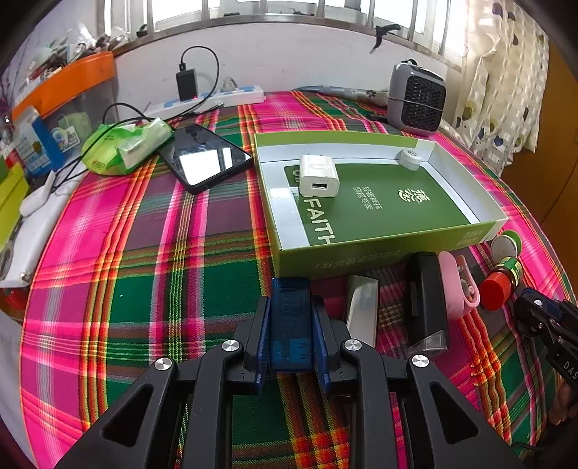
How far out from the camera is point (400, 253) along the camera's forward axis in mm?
132

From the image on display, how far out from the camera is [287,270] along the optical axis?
0.396 ft

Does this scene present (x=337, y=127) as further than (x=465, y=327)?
Yes

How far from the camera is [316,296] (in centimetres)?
11.5

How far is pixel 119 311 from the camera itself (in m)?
0.116

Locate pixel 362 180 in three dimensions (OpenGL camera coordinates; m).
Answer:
(0.073, 0.064, -0.205)

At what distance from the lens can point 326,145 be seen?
8.49 inches

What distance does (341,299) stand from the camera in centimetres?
13.2

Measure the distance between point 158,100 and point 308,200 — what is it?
20.79 inches

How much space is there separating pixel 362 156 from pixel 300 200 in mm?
111

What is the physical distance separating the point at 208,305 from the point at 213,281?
0.017 metres

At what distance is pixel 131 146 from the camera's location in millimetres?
188

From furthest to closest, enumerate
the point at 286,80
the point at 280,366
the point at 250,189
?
the point at 286,80, the point at 250,189, the point at 280,366

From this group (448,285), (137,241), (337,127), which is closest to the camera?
(448,285)

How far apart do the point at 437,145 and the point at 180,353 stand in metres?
0.345

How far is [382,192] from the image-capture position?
196 millimetres

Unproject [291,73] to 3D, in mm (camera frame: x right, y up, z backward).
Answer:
(8, 427, -430)

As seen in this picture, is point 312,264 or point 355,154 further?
point 355,154

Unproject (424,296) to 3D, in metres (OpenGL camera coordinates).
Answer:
(0.078, -0.029, -0.107)

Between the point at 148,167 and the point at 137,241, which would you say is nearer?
the point at 137,241

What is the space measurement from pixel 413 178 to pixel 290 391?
0.794ft

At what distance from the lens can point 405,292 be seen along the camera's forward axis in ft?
0.423

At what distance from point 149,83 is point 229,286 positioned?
0.577 meters
